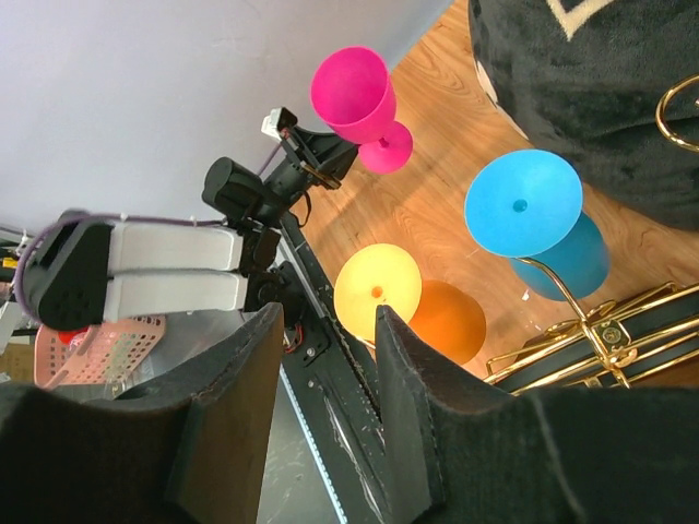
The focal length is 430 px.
Who's closer to the camera, pixel 244,437 or pixel 107,116? Answer in a sentence.
Answer:
Out of pixel 244,437 and pixel 107,116, closest to the camera is pixel 244,437.
Which is nearer in depth, pixel 45,376 or pixel 330,314? Answer in a sentence.
Answer:
Looking at pixel 45,376 and pixel 330,314, what sits nearer the lens is pixel 330,314.
Which is closer to where the photo was taken from, pixel 696,163 or pixel 233,36? Answer in a sentence.
Answer:
Comparing pixel 696,163 with pixel 233,36, the nearer to the camera is pixel 696,163.
